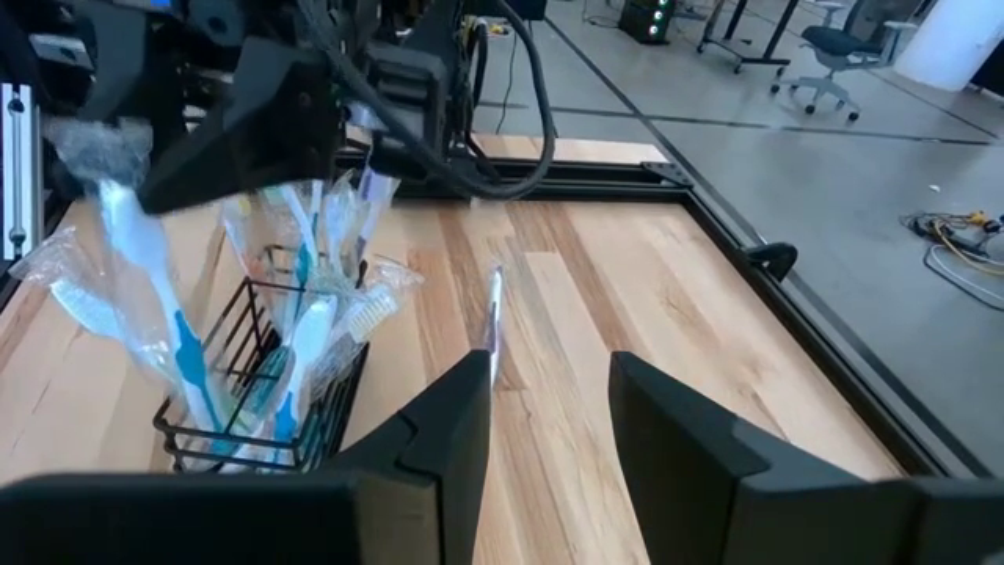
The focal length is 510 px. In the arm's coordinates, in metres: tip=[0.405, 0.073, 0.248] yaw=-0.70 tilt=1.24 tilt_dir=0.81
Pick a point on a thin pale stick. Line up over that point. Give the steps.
Thin pale stick: pixel (494, 320)
Going straight down, the gripper lands: below the image
Error right in the image ≈ 0.023 m
Error up in the image ≈ 0.278 m
Image right, in the arm's axes = (cos(yaw), sin(yaw)) = (cos(-0.70), sin(-0.70)) = (0.765, -0.644)
Image up, in the arm's axes = (-sin(yaw), cos(yaw)) = (0.644, 0.765)
Move = error right · image right + error up · image up = 0.023 · (0.765, -0.644) + 0.278 · (0.644, 0.765) = (0.197, 0.198) m
Target = tip + move = (0.405, 0.073) + (0.197, 0.198) = (0.602, 0.271) m
Distance to move = √(0.197² + 0.198²) = 0.279 m
Lined up to begin with (within 0.02 m)? 0.279 ≥ 0.02, so no
